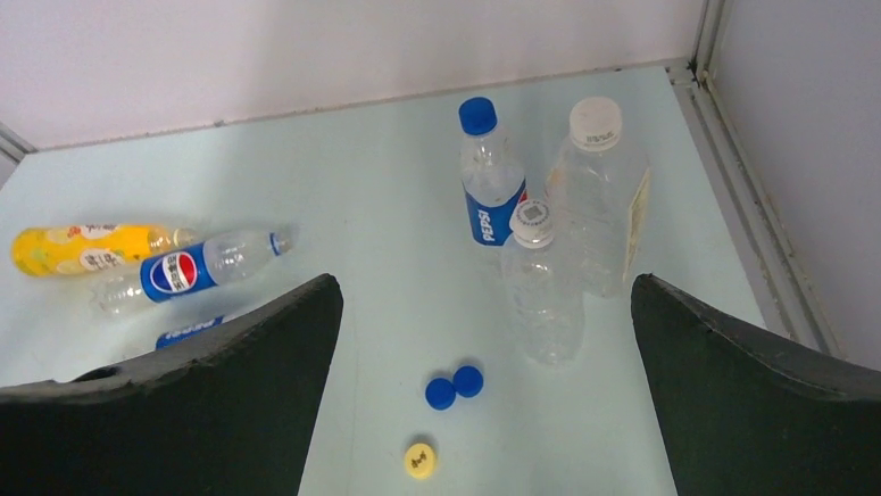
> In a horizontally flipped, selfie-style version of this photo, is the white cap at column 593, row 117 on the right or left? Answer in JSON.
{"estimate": "left"}
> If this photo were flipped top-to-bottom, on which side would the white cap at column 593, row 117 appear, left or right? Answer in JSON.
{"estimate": "right"}
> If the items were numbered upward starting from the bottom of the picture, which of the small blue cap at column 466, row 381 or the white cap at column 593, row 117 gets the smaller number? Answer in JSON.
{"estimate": "the small blue cap"}
